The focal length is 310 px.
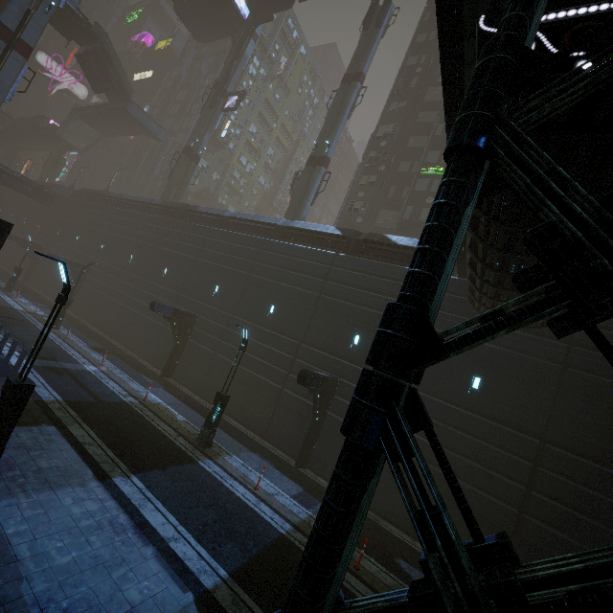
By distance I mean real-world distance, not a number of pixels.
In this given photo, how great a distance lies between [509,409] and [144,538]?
13.9 metres

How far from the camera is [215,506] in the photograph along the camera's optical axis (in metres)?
10.1

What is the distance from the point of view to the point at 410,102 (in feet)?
105

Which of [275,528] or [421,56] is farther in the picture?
[421,56]

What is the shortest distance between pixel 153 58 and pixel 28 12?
182 feet

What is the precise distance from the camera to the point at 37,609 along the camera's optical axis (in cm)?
536

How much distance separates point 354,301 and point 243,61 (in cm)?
3894

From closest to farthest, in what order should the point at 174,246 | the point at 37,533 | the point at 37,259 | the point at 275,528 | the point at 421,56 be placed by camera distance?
the point at 37,533 → the point at 275,528 → the point at 174,246 → the point at 421,56 → the point at 37,259

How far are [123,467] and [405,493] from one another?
1091 centimetres

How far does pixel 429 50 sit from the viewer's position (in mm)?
32688

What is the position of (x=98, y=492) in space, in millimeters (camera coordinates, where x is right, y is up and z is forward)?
(-5846, -5228, 8602)

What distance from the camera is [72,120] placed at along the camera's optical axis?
5147 cm

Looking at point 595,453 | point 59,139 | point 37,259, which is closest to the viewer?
point 595,453

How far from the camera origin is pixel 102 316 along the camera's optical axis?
95.0 feet

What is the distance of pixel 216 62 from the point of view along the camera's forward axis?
5275 cm

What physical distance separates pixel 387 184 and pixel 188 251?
69.2 feet

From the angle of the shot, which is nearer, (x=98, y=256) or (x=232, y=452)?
(x=232, y=452)

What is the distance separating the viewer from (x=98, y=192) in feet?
124

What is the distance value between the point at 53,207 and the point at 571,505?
5715 cm

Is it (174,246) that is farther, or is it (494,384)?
(174,246)

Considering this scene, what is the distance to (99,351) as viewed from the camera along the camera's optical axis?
2192cm

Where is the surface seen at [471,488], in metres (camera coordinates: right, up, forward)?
(6.86, -7.58, 12.73)

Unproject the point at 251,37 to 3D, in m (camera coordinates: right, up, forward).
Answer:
(-6.98, 34.05, 38.84)
